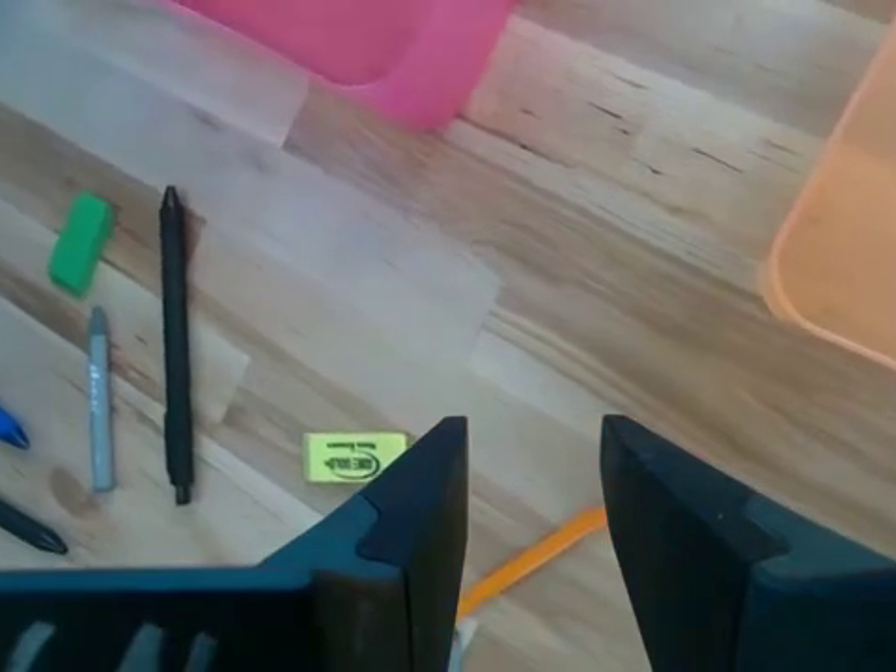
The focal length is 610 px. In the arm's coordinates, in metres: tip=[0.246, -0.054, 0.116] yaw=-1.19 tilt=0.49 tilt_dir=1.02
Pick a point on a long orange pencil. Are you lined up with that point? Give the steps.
Long orange pencil: pixel (587, 523)
Spot straight below the gripper: (614, 394)
Gap right in the image ≈ -0.010 m
Gap up in the image ≈ -0.050 m
Image right, in the arm's axes = (cos(yaw), sin(yaw)) = (cos(-1.19), sin(-1.19)) = (0.372, -0.928)
Image up, in the arm's axes = (-sin(yaw), cos(yaw)) = (0.928, 0.372)
Move = gap right × image right + gap up × image up = -0.010 × (0.372, -0.928) + (-0.050) × (0.928, 0.372) = (-0.050, -0.009) m
Target = tip + move = (0.246, -0.054) + (-0.050, -0.009) = (0.196, -0.063) m
Length of the move = √((-0.050)² + (-0.009)²) = 0.051 m
Lined up (within 0.02 m)? 0.051 ≥ 0.02, so no
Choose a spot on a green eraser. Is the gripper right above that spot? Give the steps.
Green eraser: pixel (84, 236)
Spot straight below the gripper: (614, 394)
Gap right in the image ≈ -0.248 m
Gap up in the image ≈ 0.072 m
Image right, in the arm's axes = (cos(yaw), sin(yaw)) = (cos(-1.19), sin(-1.19)) = (0.372, -0.928)
Image up, in the arm's axes = (-sin(yaw), cos(yaw)) = (0.928, 0.372)
Move = gap right × image right + gap up × image up = -0.248 × (0.372, -0.928) + 0.072 × (0.928, 0.372) = (-0.025, 0.257) m
Target = tip + move = (0.246, -0.054) + (-0.025, 0.257) = (0.221, 0.203) m
Length of the move = √((-0.025)² + 0.257²) = 0.258 m
Lined up (within 0.02 m)? 0.258 ≥ 0.02, so no
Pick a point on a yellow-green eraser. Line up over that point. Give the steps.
Yellow-green eraser: pixel (346, 456)
Spot straight below the gripper: (614, 394)
Gap right in the image ≈ -0.109 m
Gap up in the image ≈ -0.027 m
Image right, in the arm's axes = (cos(yaw), sin(yaw)) = (cos(-1.19), sin(-1.19)) = (0.372, -0.928)
Image up, in the arm's axes = (-sin(yaw), cos(yaw)) = (0.928, 0.372)
Move = gap right × image right + gap up × image up = -0.109 × (0.372, -0.928) + (-0.027) × (0.928, 0.372) = (-0.066, 0.091) m
Target = tip + move = (0.246, -0.054) + (-0.066, 0.091) = (0.180, 0.037) m
Length of the move = √((-0.066)² + 0.091²) = 0.112 m
Lined up to begin with (within 0.02 m)? 0.112 ≥ 0.02, so no
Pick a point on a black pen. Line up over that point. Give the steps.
Black pen: pixel (180, 413)
Spot straight below the gripper: (614, 394)
Gap right in the image ≈ -0.193 m
Gap up in the image ≈ -0.012 m
Image right, in the arm's axes = (cos(yaw), sin(yaw)) = (cos(-1.19), sin(-1.19)) = (0.372, -0.928)
Image up, in the arm's axes = (-sin(yaw), cos(yaw)) = (0.928, 0.372)
Move = gap right × image right + gap up × image up = -0.193 × (0.372, -0.928) + (-0.012) × (0.928, 0.372) = (-0.083, 0.175) m
Target = tip + move = (0.246, -0.054) + (-0.083, 0.175) = (0.163, 0.121) m
Length of the move = √((-0.083)² + 0.175²) = 0.194 m
Lined up to begin with (within 0.02 m)? 0.194 ≥ 0.02, so no
